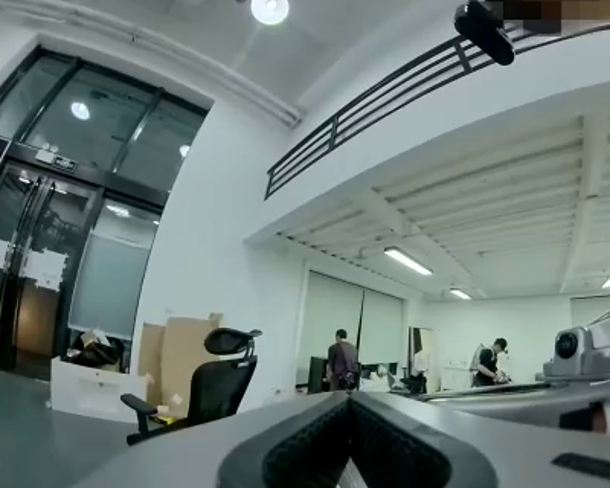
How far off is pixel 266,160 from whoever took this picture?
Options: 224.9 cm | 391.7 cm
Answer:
391.7 cm
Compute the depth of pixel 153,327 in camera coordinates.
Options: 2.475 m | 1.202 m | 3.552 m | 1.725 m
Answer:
2.475 m
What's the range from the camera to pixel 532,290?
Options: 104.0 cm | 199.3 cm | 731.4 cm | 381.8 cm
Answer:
381.8 cm
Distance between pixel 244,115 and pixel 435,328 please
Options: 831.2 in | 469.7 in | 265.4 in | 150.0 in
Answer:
265.4 in
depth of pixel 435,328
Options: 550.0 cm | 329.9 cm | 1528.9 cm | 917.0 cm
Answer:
550.0 cm
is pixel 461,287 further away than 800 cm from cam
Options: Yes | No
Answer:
No
